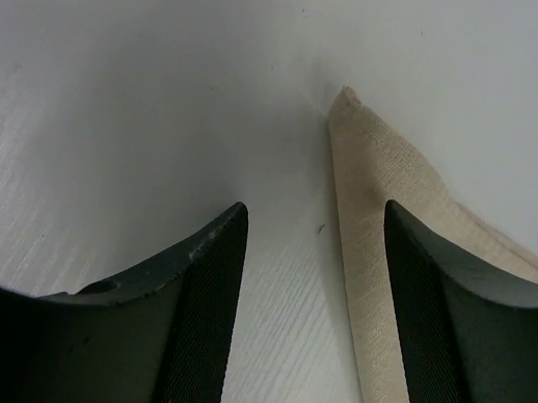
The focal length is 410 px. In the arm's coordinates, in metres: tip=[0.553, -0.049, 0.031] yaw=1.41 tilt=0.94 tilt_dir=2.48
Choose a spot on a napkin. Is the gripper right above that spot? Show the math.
Napkin: pixel (368, 206)
Going straight down, the gripper lands at: (291, 199)
Offset right in the picture ≈ 0.039 m
Offset up in the picture ≈ -0.008 m
Picture right, in the arm's axes = (cos(yaw), sin(yaw)) = (cos(1.41), sin(1.41)) = (0.160, 0.987)
Picture up, in the arm's axes = (-sin(yaw), cos(yaw)) = (-0.987, 0.160)
Move = offset right · picture right + offset up · picture up = 0.039 · (0.160, 0.987) + (-0.008) · (-0.987, 0.160) = (0.014, 0.037) m
Target = tip + move = (0.553, -0.049) + (0.014, 0.037) = (0.567, -0.012) m
Distance to move = √(0.014² + 0.037²) = 0.040 m
Lined up (within 0.02 m)? 0.040 ≥ 0.02, so no
